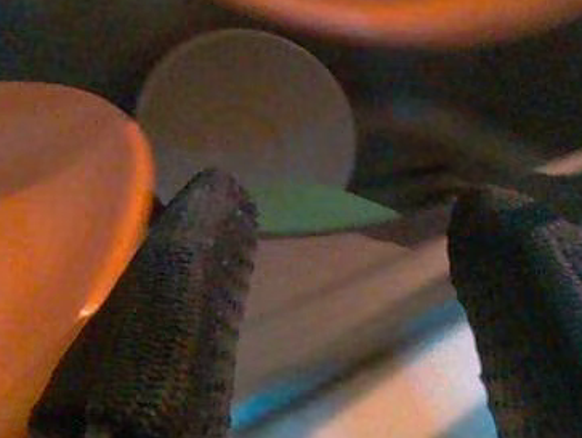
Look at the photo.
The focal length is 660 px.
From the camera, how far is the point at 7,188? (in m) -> It's roughly 0.173 metres from the lens.
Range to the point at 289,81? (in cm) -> Roughly 53.7 centimetres from the viewpoint.
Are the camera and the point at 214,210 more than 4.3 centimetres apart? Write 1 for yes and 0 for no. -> 1
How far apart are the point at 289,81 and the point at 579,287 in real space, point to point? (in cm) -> 48.5 centimetres or so.
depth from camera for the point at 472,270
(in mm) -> Somewhere near 89 millimetres.
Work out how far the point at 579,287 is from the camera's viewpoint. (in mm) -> Estimated at 69 millimetres.
